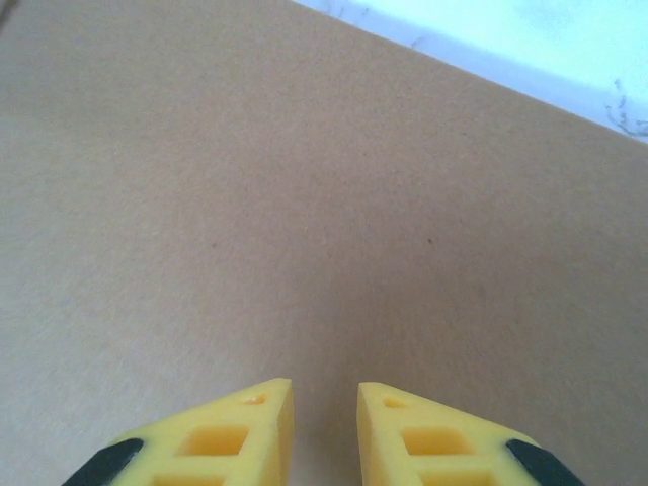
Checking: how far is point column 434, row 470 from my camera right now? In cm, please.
5.7
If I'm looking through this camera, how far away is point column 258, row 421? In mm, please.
70
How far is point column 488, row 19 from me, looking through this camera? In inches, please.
6.3
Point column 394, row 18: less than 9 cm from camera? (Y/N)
N
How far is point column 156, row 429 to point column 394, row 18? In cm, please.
17.3
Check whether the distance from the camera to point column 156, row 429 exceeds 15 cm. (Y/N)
N
